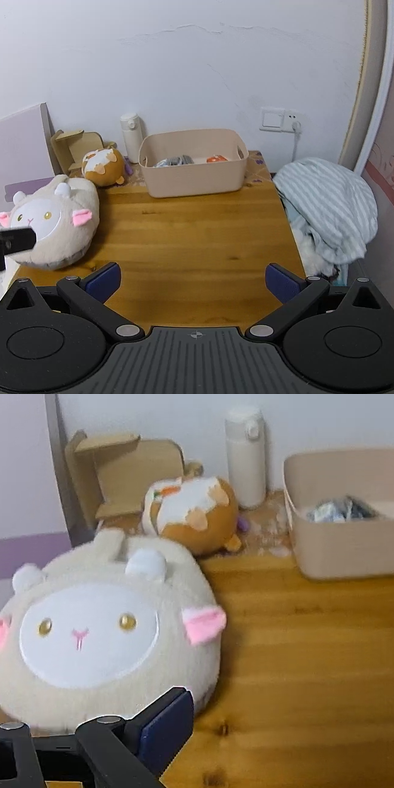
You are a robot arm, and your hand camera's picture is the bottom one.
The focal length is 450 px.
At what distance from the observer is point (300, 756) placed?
0.45 metres

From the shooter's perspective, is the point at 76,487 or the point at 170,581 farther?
the point at 76,487

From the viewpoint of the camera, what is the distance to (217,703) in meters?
0.51

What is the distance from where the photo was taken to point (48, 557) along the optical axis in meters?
0.84

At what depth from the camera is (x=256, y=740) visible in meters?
0.47

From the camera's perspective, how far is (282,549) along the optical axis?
0.71 metres

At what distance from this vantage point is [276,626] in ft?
1.94

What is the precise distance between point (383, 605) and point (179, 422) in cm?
46.8

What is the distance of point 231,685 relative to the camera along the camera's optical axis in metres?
0.53

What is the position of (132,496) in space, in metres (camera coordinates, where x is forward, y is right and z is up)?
(0.810, -0.124, 0.173)

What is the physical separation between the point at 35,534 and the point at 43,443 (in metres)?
0.18

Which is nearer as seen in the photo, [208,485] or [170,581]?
[170,581]

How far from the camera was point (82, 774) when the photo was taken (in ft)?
0.32

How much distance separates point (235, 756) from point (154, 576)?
0.22 metres

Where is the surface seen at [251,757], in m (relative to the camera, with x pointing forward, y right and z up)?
(0.458, 0.053, -0.181)

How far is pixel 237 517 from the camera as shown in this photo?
0.73 meters

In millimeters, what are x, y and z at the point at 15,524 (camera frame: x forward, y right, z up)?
(810, -362, 127)

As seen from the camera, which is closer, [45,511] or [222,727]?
[222,727]

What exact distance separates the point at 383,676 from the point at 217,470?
48.3cm

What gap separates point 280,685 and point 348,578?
0.22 m

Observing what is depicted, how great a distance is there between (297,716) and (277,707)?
2.7cm
